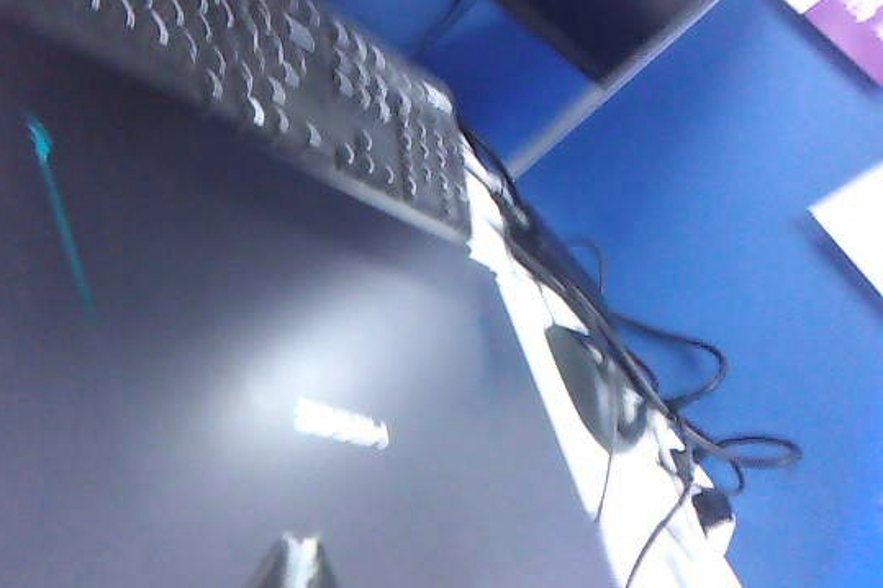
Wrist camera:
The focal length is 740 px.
I need to know whether the lid at (x=197, y=397) is less than 10 cm from the hand's fingertips. Yes or no?
no
